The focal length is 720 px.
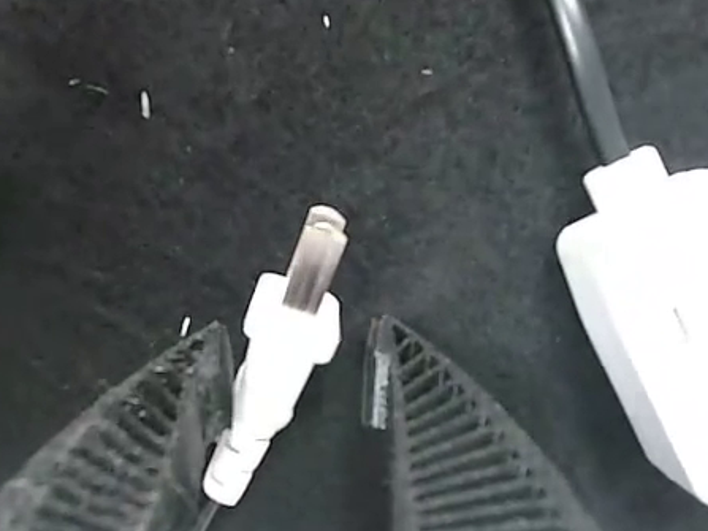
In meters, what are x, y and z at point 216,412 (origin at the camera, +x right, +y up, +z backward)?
(-0.022, -0.023, -0.113)

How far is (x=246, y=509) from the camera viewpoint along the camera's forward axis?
13.0 centimetres

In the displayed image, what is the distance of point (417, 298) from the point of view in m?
0.130

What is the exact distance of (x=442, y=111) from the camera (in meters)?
0.128

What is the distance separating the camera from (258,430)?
0.116 m

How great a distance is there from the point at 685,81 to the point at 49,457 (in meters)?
0.119

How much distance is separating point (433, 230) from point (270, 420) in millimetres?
44

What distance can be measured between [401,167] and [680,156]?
49mm

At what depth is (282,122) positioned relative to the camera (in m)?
0.125

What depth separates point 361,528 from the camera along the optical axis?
0.132 m

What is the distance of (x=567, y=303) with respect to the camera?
132 millimetres

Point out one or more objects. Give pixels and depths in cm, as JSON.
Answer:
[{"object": "white rectangular socket block", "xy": [686, 328], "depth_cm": 11.5}, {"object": "small white two-prong plug", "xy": [271, 368], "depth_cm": 11.3}]

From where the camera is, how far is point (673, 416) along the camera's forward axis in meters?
0.116

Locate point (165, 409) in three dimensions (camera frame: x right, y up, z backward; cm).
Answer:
(-2.7, -2.1, -10.1)

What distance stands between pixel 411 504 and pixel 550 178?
0.066 meters
